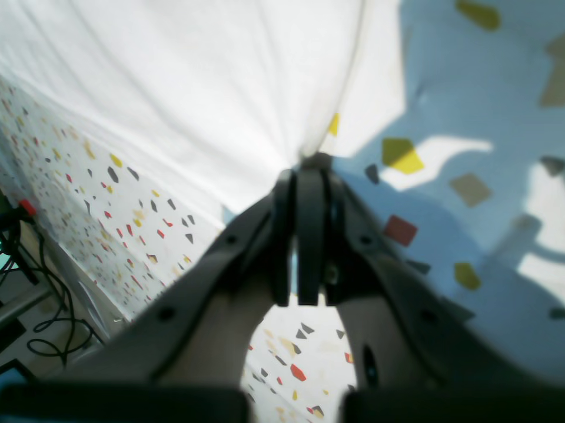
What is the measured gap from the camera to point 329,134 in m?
0.10

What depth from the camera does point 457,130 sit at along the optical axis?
7.7 centimetres

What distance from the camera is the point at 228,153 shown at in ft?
0.45

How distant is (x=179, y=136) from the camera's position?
16.5cm

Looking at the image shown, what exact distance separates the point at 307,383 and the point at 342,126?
0.17 metres

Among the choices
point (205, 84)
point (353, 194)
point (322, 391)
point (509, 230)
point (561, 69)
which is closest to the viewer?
point (561, 69)

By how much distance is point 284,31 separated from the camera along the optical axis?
97mm

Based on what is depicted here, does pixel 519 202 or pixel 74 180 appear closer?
pixel 519 202

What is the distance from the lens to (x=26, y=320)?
1142 millimetres

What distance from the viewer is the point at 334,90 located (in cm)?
9.5

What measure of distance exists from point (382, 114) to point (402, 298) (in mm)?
51

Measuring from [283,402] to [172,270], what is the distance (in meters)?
0.14

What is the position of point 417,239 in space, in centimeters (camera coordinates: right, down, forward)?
(4.4, 0.9, 10.0)

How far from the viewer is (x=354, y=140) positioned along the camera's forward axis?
9.9 centimetres

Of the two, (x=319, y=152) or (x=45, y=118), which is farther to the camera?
(x=45, y=118)

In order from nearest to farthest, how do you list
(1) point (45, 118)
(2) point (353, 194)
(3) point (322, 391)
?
(2) point (353, 194)
(3) point (322, 391)
(1) point (45, 118)

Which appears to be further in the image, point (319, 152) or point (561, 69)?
point (319, 152)

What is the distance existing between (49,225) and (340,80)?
612 millimetres

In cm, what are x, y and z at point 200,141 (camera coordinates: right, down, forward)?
(-3.8, -3.3, 15.3)

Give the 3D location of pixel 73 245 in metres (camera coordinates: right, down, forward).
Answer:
(-0.315, 0.052, 0.504)

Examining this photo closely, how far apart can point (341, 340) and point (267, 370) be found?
11.6 centimetres

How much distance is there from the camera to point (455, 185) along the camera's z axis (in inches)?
3.31

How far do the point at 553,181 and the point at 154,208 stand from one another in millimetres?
223
